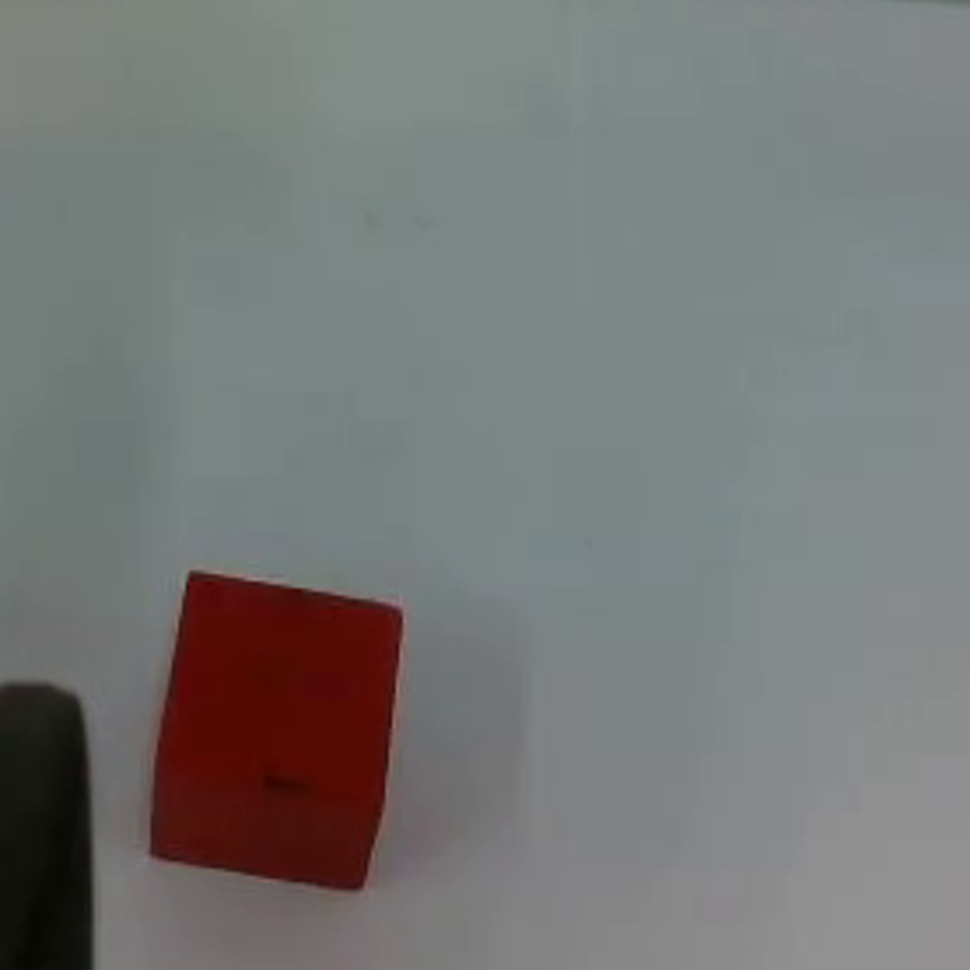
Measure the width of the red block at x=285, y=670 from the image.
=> 4.8 cm
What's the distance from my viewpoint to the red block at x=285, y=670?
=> 47.2 cm
